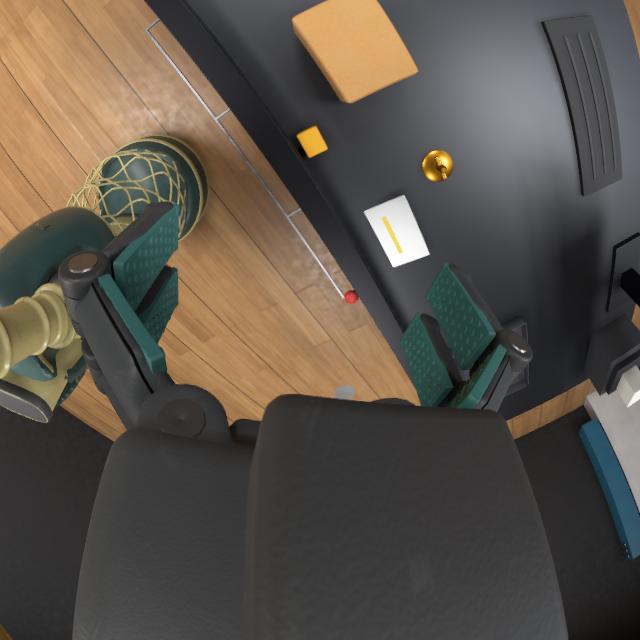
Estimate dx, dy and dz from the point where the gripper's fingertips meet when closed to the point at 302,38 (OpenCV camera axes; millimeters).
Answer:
(-20, -413, 210)

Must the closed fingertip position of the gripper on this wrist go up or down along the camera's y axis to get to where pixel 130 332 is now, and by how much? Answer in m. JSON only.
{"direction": "down", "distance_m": 0.020}

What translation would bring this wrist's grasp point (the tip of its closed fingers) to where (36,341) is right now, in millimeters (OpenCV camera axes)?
(-462, 53, 235)

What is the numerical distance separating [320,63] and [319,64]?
0.088ft

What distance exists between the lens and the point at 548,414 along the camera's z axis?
10.447ft

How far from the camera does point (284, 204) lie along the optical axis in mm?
1485

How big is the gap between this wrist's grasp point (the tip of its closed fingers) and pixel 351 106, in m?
0.506

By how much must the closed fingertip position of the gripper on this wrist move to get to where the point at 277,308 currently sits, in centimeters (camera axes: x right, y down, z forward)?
(-25.4, -5.3, 178.1)

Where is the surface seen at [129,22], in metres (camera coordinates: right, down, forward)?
(-0.869, -1.357, 0.775)

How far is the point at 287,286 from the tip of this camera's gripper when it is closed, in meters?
1.696

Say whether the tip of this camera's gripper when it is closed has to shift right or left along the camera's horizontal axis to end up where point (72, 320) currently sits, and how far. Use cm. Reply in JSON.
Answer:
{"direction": "left", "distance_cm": 6.5}

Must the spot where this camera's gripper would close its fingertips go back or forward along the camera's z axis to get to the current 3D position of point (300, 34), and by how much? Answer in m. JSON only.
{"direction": "forward", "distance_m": 0.197}

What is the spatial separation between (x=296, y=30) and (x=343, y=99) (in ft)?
0.465

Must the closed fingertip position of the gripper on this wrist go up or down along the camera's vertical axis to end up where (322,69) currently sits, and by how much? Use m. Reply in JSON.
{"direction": "up", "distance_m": 0.389}

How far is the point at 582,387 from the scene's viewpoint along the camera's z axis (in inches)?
112.76

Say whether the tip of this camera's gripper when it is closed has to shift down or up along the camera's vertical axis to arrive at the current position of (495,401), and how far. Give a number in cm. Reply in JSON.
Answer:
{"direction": "down", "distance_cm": 4.0}

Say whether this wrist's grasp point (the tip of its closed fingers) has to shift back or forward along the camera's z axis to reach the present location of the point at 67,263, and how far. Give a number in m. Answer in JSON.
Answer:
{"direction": "back", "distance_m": 0.069}

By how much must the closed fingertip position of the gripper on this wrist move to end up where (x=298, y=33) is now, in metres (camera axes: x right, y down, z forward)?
(-0.027, -0.425, 0.208)

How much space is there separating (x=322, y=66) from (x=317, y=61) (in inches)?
1.15

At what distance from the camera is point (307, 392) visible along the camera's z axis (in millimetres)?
2488
